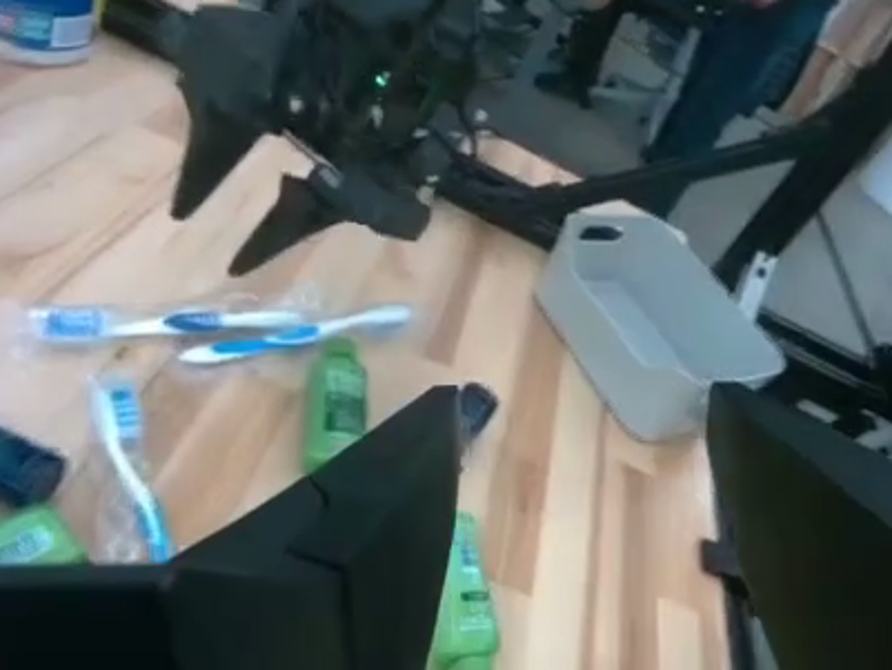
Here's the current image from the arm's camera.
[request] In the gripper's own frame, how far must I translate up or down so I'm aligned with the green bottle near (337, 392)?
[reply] Down by 16.4 centimetres.
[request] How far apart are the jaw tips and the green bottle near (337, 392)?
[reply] 36.3 centimetres.
